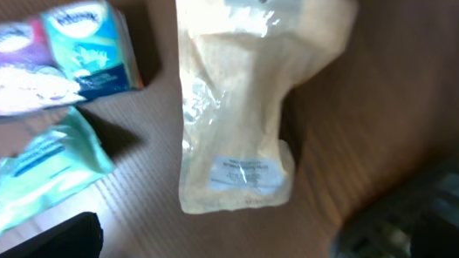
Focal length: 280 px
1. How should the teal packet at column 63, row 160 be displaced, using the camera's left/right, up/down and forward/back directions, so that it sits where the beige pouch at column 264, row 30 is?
17.0 cm right, 11.7 cm up and 2.6 cm forward
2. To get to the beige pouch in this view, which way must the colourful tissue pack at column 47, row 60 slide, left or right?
right
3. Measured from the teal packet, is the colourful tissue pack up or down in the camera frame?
up
